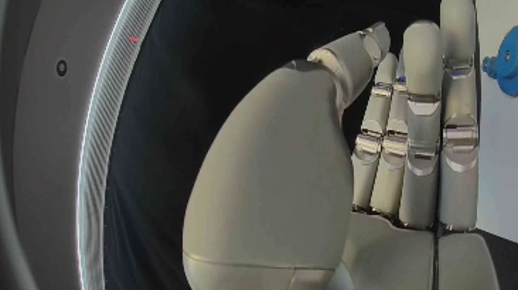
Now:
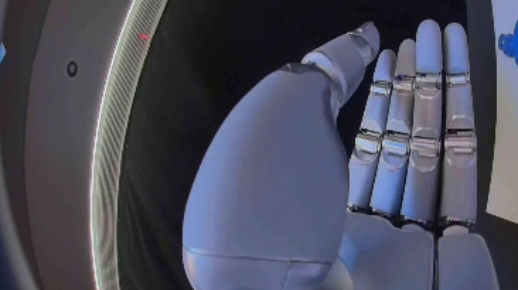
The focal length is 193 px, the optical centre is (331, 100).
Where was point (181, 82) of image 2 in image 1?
[171, 88]
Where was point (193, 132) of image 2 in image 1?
[181, 139]
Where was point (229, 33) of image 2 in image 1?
[220, 41]
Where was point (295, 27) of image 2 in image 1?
[285, 39]
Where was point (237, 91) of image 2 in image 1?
[226, 100]
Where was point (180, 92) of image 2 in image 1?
[169, 98]
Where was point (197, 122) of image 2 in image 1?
[185, 129]
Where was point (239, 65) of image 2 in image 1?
[229, 74]
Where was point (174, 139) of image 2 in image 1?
[162, 145]
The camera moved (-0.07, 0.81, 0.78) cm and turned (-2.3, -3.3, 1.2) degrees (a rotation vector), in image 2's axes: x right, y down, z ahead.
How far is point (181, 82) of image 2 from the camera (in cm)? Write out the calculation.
Same point in image 1: (171, 88)
Lens distortion: too large to triangulate
Depth by eye ≈ 79.1 cm
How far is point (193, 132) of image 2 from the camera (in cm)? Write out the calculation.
Same point in image 1: (181, 139)
Lens distortion: too large to triangulate
Depth by eye ≈ 72.8 cm
